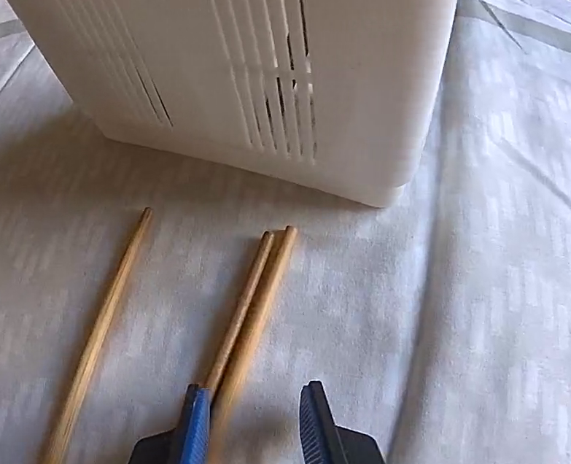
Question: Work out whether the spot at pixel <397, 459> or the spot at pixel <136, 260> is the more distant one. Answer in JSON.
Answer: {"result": "spot at pixel <136, 260>"}

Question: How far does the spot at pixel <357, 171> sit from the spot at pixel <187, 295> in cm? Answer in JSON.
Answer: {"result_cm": 6.9}

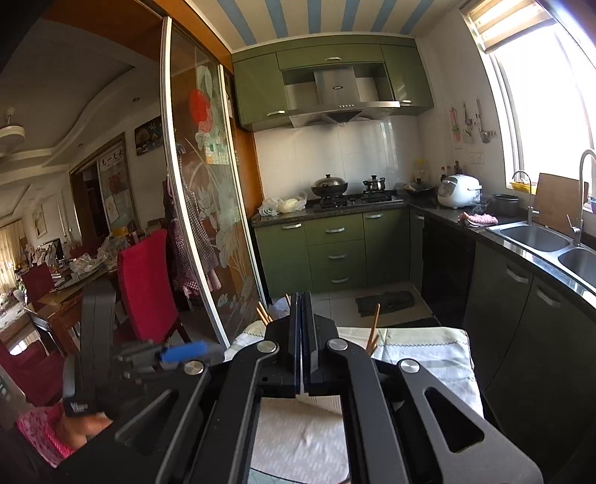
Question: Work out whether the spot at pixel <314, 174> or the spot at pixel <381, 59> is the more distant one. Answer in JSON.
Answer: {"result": "spot at pixel <314, 174>"}

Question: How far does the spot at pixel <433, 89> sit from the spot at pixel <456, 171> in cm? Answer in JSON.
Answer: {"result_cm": 79.6}

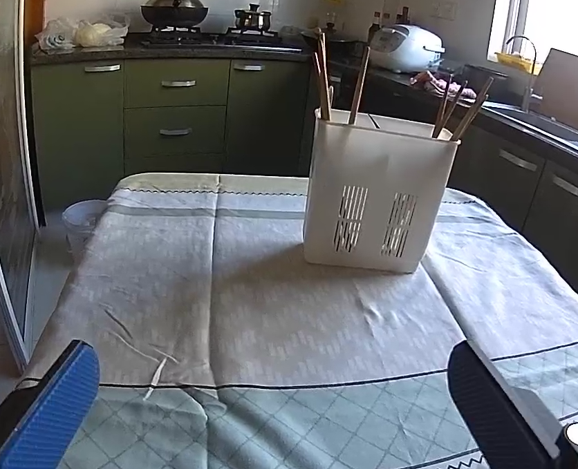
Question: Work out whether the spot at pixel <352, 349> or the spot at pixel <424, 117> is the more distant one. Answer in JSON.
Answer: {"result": "spot at pixel <424, 117>"}

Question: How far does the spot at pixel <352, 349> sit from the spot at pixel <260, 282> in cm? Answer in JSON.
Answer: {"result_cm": 12.1}

